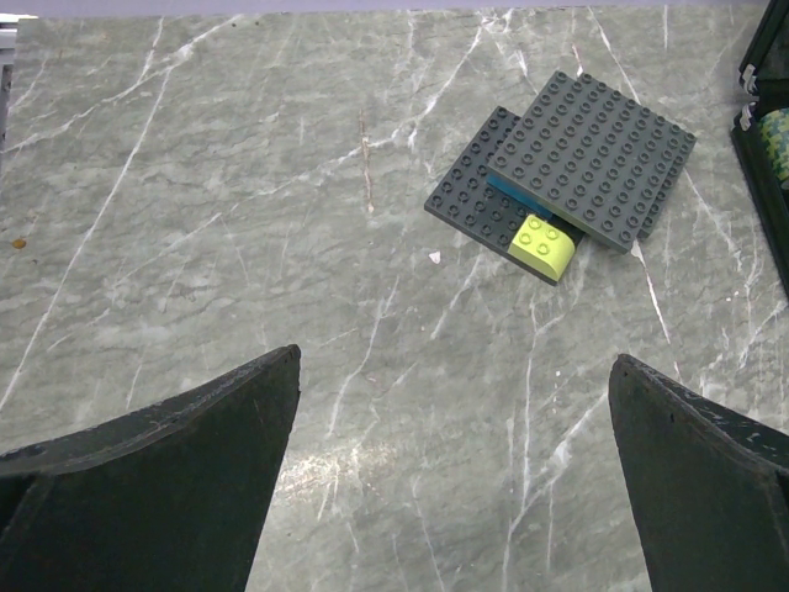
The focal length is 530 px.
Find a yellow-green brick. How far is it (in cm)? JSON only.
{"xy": [543, 247], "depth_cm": 42.2}
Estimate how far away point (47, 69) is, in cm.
44.7
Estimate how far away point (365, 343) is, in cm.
40.5
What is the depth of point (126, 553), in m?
0.076
